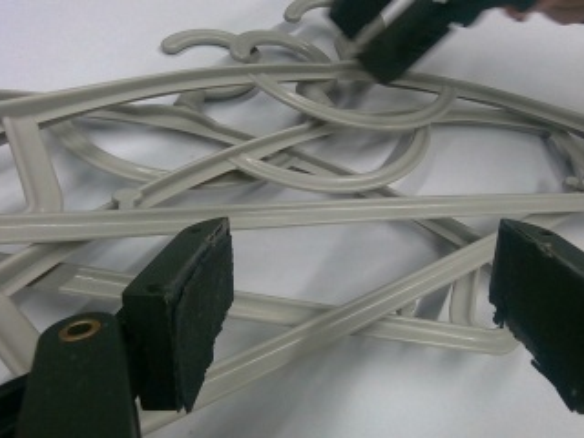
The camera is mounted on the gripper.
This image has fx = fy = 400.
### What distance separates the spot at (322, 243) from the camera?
In camera coordinates, the spot at (322, 243) has a depth of 194 mm.

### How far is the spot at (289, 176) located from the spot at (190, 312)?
The segment joining the spot at (289, 176) and the spot at (190, 312) has a length of 123 mm.

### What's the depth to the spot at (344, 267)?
Looking through the camera, the spot at (344, 267) is about 189 mm away.

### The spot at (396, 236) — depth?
The estimated depth of the spot at (396, 236) from the camera is 202 mm.

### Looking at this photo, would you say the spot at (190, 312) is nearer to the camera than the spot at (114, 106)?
yes

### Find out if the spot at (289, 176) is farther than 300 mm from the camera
no

